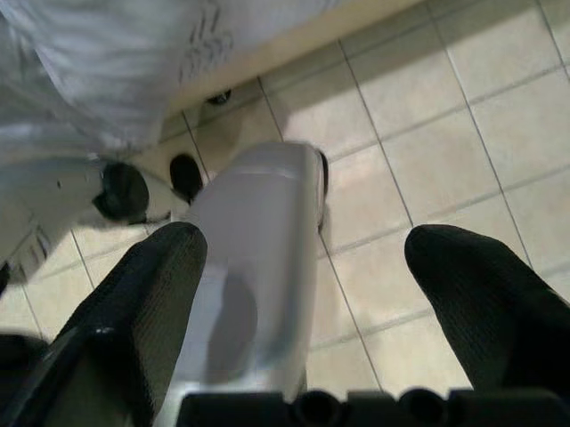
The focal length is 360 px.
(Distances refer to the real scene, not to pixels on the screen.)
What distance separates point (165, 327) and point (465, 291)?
6.4cm

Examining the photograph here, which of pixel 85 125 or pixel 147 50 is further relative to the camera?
pixel 85 125

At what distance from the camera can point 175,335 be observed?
0.080 meters

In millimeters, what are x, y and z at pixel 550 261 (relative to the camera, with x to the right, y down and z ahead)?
(491, 92, 665)

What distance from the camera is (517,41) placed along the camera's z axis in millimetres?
637

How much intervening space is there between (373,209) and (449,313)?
0.620 m

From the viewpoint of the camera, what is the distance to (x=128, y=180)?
0.450m

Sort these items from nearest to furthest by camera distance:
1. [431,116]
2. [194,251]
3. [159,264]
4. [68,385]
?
[68,385], [159,264], [194,251], [431,116]

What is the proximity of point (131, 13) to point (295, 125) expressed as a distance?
410 mm

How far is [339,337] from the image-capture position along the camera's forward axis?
0.728 metres

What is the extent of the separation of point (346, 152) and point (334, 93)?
11.2 centimetres

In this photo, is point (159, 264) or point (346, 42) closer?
point (159, 264)

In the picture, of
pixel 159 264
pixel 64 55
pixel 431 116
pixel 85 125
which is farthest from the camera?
pixel 431 116

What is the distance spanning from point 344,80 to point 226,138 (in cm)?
24.9

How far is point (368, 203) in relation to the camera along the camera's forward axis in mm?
691

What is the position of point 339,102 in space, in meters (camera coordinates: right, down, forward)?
(0.103, -0.204, 0.677)

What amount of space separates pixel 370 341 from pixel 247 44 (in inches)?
22.92

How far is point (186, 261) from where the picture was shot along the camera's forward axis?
88 mm

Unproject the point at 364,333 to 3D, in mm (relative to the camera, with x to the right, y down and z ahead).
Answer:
(159, 243, 720)

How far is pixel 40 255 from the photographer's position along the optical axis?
0.334 metres

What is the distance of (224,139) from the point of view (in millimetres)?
707

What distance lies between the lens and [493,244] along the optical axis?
0.262ft

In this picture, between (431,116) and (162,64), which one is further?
(431,116)
